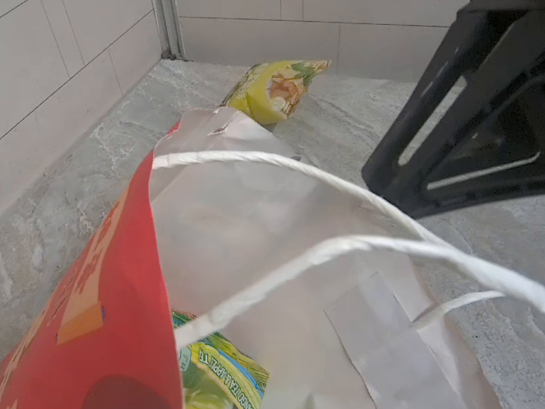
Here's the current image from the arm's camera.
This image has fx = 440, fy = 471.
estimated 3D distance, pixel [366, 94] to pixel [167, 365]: 627mm.
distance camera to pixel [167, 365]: 88mm.
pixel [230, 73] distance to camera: 745mm.
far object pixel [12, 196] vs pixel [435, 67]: Pixel [12, 196].
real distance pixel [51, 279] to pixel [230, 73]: 438mm.
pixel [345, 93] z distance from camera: 680mm.
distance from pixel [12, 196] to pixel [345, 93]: 503mm.
